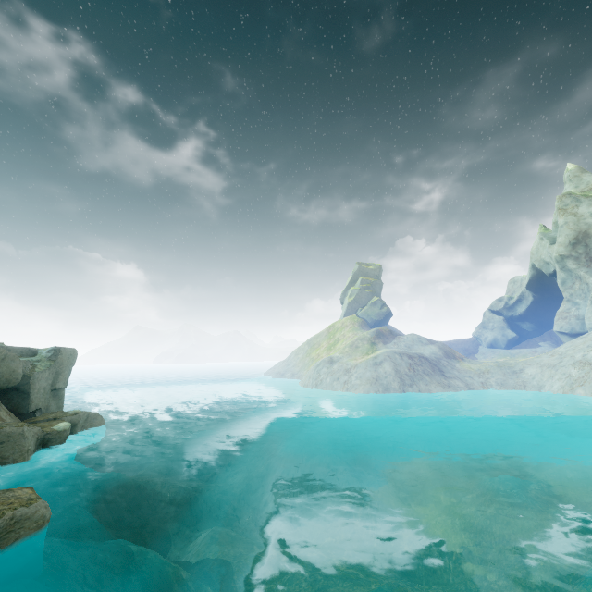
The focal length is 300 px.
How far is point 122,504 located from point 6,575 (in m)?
16.1

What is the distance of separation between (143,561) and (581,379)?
1445 inches

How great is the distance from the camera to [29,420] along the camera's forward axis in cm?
1712

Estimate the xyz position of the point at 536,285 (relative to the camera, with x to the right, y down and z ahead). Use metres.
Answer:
(43.60, -1.92, 53.56)

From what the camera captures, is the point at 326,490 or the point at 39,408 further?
the point at 326,490

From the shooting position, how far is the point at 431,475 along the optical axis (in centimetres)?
2177

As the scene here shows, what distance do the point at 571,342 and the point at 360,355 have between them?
23.7m

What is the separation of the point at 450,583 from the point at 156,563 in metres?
15.2

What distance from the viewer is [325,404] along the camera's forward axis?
33.9 metres

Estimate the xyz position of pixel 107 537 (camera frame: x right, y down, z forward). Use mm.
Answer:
(-8729, 11217, 13727)

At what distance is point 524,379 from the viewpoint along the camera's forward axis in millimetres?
32250

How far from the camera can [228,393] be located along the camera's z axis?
61.4 m

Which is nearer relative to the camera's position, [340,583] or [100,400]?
[340,583]

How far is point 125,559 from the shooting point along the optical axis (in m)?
11.6

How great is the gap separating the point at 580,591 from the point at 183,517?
22.1 m

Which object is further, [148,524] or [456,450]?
[456,450]

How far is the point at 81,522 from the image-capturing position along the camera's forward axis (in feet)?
45.6

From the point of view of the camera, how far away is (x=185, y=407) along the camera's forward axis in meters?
56.8

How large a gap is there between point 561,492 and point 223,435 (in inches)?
1183

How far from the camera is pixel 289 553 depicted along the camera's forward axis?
16312 mm

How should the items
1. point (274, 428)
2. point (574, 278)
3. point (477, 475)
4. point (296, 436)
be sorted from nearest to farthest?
point (477, 475) < point (296, 436) < point (274, 428) < point (574, 278)

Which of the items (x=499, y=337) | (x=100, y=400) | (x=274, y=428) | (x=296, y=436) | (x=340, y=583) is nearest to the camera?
(x=340, y=583)

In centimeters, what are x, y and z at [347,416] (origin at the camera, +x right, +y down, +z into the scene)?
(497, 1169, 2867)
